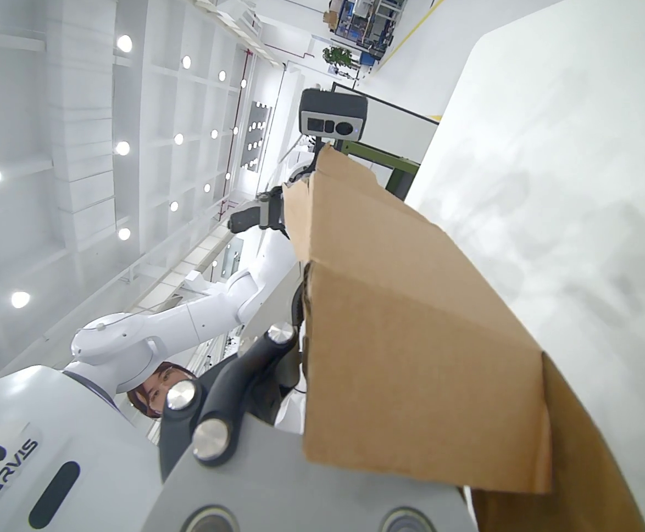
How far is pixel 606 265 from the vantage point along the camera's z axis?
0.560 ft

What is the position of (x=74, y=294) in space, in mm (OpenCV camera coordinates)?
(-3772, 426, 3824)

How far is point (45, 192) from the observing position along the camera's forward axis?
317.5 cm

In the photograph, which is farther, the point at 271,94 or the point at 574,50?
the point at 271,94

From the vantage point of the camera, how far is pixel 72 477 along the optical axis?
0.894 feet

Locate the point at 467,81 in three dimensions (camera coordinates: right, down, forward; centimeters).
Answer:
(25.1, -32.0, 41.3)

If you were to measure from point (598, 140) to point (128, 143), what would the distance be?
536.5 cm

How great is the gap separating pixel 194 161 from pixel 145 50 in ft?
6.673

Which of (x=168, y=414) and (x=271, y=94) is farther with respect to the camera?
(x=271, y=94)

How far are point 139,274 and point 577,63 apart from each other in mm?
5793

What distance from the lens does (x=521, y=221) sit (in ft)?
0.841

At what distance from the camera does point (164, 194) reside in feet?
15.953

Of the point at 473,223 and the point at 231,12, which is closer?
the point at 473,223

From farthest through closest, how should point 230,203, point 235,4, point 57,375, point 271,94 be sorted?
point 230,203 > point 271,94 > point 235,4 > point 57,375

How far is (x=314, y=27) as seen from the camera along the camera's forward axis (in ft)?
13.487

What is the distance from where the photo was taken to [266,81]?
5.320 meters

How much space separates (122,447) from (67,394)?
104mm

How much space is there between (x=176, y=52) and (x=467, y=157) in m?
5.591

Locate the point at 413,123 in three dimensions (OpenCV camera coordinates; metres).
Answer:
(0.466, -0.732, 1.267)

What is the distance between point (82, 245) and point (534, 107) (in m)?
5.173

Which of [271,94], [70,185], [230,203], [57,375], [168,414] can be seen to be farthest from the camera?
[230,203]

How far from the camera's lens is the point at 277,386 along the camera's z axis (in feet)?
0.257

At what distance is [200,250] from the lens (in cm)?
578.0
